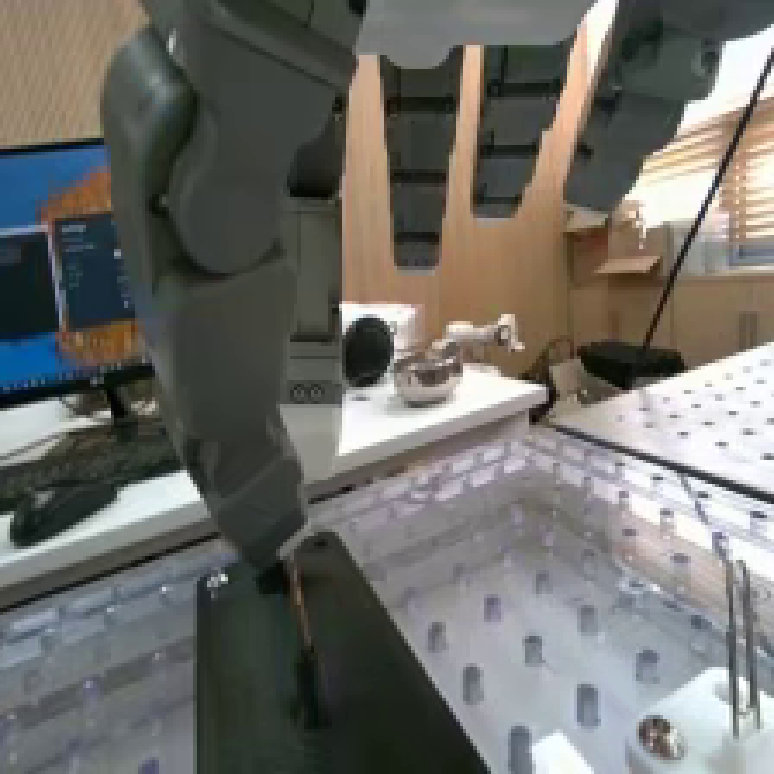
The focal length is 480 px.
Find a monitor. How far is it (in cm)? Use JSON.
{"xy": [67, 323], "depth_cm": 81.2}
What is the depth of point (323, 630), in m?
0.17
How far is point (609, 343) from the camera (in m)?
2.51
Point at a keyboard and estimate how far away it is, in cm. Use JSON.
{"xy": [119, 454], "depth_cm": 71.0}
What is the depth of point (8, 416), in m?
1.23
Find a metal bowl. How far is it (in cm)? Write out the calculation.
Location: (430, 378)
Opposite edges: (398, 390), (461, 362)
Apparent size = sqrt((461 - 398)^2 + (390 - 362)^2) = 69 px
Actual size: about 11.1 cm
Depth = focal length * actual size / apparent size = 480 * 11.1 / 69 = 77.2 cm
